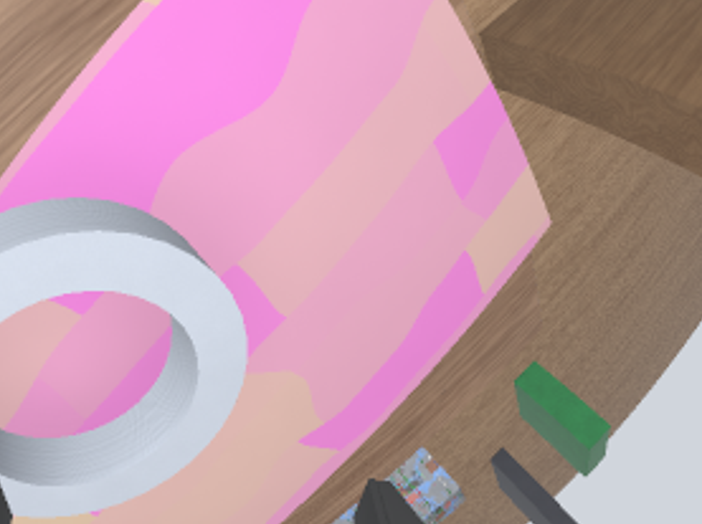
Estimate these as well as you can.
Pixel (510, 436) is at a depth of 104.5 inches.
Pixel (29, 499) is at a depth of 5.9 inches.
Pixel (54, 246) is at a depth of 4.7 inches.
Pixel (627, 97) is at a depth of 41.4 inches.
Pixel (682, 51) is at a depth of 39.3 inches.
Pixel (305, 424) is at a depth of 10.0 inches.
